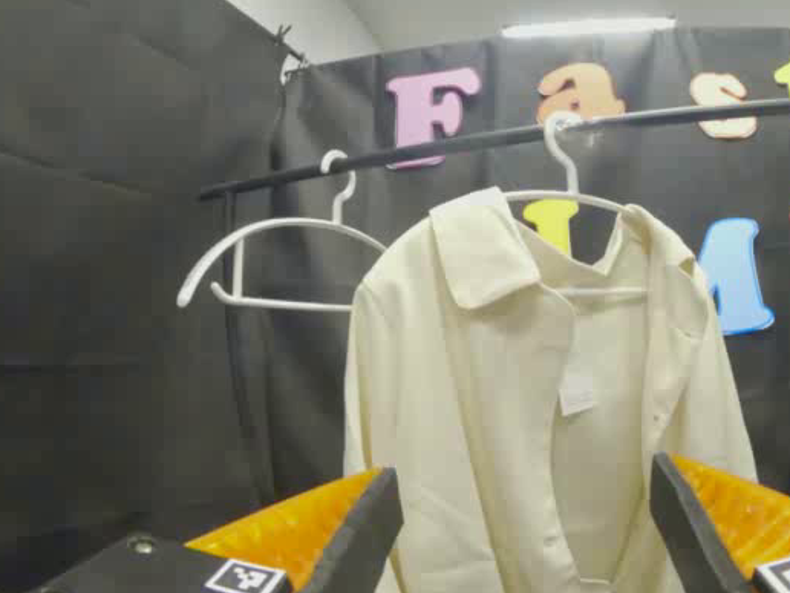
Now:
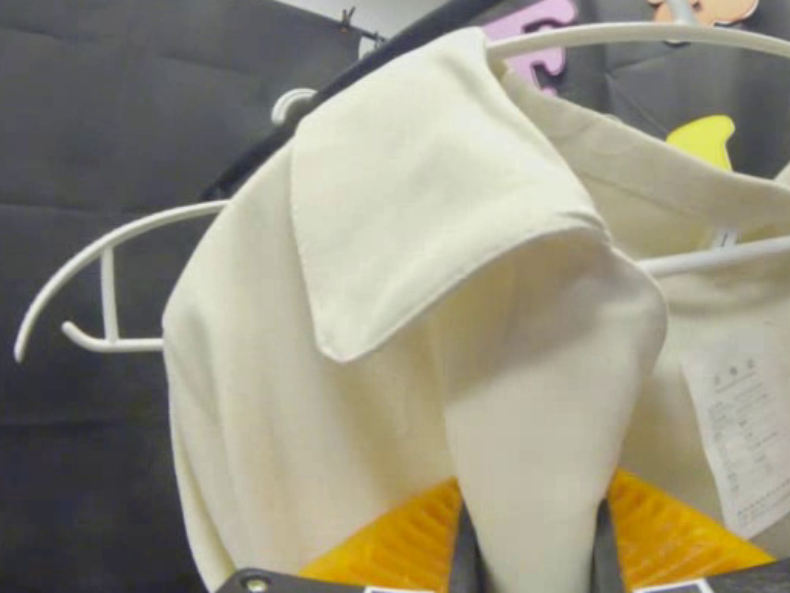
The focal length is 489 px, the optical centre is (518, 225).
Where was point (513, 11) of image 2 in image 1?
[429, 72]
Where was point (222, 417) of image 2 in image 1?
[405, 327]
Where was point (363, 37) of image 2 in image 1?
[290, 55]
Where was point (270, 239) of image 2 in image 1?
[425, 263]
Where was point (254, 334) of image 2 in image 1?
[421, 297]
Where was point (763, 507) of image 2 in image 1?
[577, 400]
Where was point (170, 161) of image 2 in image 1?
[124, 139]
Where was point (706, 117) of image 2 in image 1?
[557, 193]
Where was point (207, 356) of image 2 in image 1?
[400, 304]
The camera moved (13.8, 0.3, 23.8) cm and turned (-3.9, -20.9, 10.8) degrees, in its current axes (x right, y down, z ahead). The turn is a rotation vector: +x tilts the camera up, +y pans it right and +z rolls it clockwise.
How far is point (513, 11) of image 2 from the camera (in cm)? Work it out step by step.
In image 1: (429, 72)
Lens distortion: too large to triangulate
Estimated depth ≈ 109.0 cm
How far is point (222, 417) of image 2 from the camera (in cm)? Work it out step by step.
In image 1: (405, 327)
Lens distortion: too large to triangulate
Estimated depth ≈ 10.4 cm
